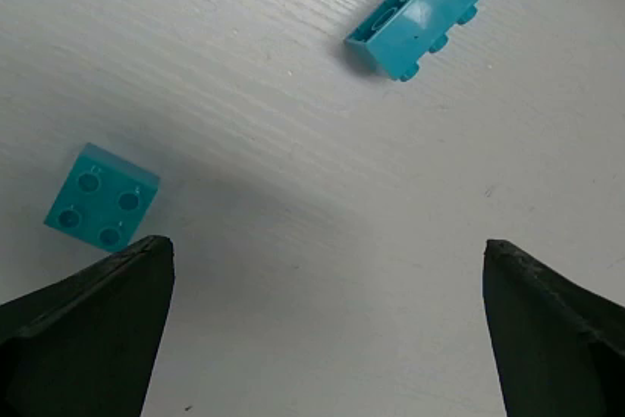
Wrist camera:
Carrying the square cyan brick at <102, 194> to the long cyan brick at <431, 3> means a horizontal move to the right in the frame.
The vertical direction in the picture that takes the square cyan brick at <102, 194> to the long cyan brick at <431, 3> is up.
